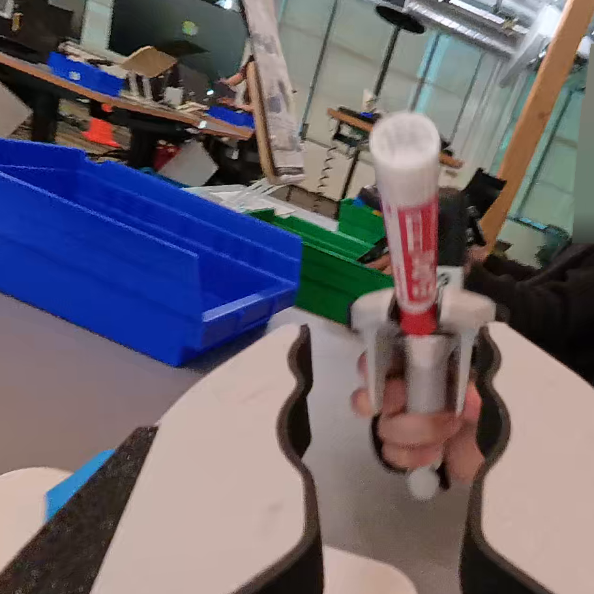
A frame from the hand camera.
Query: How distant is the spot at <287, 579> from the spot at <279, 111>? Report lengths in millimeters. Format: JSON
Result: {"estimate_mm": 1289}
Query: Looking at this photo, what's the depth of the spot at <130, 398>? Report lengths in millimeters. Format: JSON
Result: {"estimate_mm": 399}
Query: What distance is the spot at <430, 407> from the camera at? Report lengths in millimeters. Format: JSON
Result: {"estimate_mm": 288}
